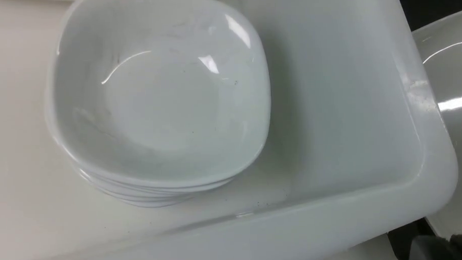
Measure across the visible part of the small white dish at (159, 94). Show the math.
Physical size ≈ 12.1 cm
Edges: (48, 76), (270, 101)
Apparent size = sqrt((270 - 48)^2 + (101 - 76)^2) = 223 px
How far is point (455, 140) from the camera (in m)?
0.404
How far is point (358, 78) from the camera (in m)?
0.259
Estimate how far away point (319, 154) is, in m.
0.313
